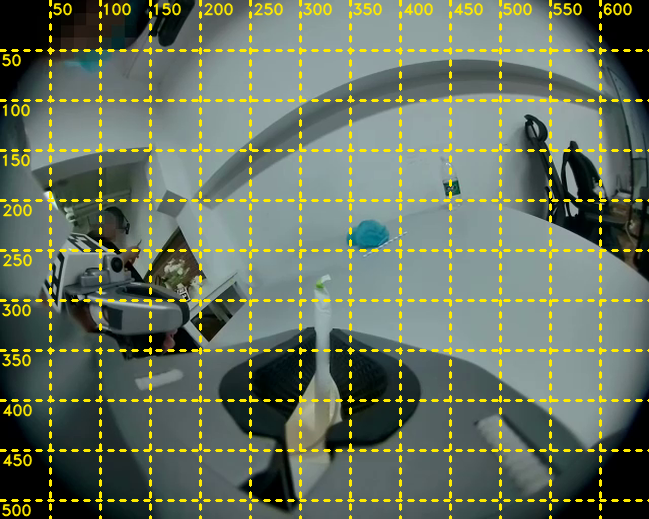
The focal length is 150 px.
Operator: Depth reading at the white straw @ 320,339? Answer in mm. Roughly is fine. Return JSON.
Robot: {"result_mm": 101}
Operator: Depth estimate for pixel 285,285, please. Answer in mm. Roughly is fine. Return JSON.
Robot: {"result_mm": 520}
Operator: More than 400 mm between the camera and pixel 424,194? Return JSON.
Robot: {"result": true}
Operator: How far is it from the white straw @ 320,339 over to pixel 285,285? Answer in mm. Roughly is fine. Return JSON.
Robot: {"result_mm": 442}
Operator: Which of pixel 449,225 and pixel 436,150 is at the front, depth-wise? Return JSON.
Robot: {"result": "pixel 449,225"}
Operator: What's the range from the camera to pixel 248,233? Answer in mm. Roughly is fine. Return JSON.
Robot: {"result_mm": 1159}
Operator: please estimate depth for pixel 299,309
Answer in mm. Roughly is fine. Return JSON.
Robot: {"result_mm": 359}
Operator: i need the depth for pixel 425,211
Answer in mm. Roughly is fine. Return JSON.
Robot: {"result_mm": 650}
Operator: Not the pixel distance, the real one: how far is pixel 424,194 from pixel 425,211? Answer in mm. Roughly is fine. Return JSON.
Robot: {"result_mm": 182}
